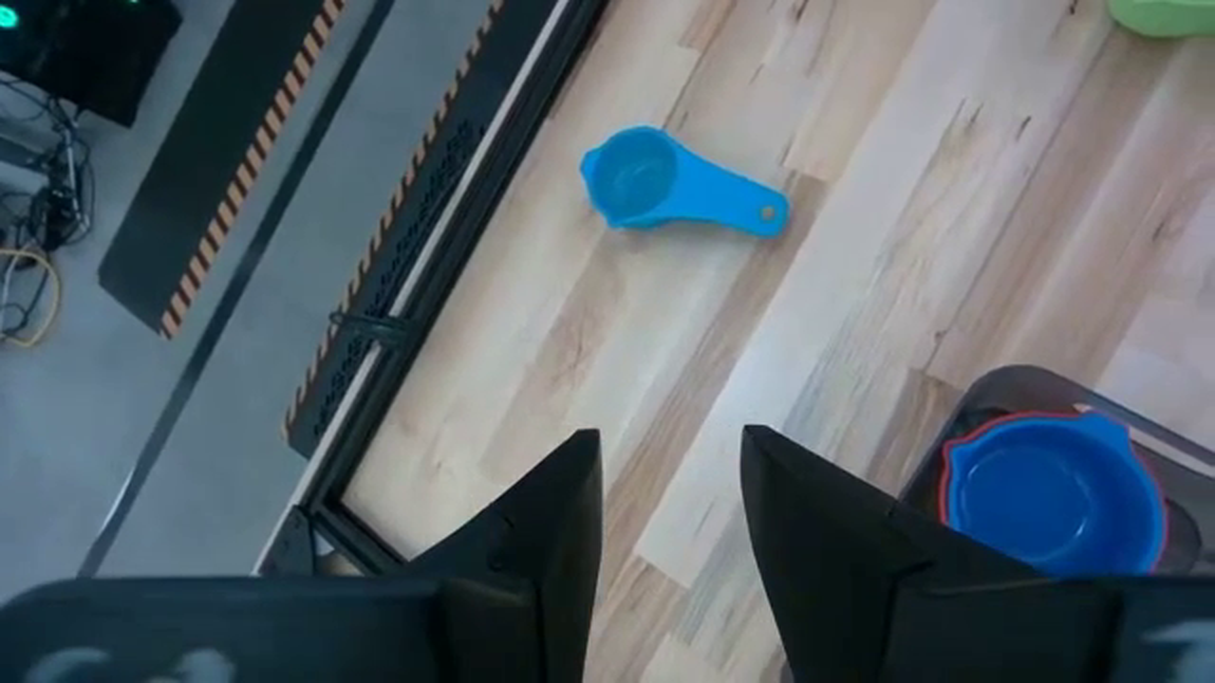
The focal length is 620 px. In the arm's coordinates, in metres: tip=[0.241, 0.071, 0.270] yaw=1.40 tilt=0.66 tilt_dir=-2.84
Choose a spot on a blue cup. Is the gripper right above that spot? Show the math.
Blue cup: pixel (1052, 496)
Going straight down, the gripper lands at: (792, 480)
Gap right in the image ≈ 0.131 m
Gap up in the image ≈ -0.010 m
Image right, in the arm's axes = (cos(yaw), sin(yaw)) = (cos(1.40), sin(1.40)) = (0.170, 0.985)
Image up, in the arm's axes = (-sin(yaw), cos(yaw)) = (-0.985, 0.170)
Move = gap right × image right + gap up × image up = 0.131 × (0.170, 0.985) + (-0.010) × (-0.985, 0.170) = (0.032, 0.127) m
Target = tip + move = (0.241, 0.071) + (0.032, 0.127) = (0.273, 0.198) m
Length of the move = √(0.032² + 0.127²) = 0.131 m
Lined up (within 0.02 m)? 0.131 ≥ 0.02, so no
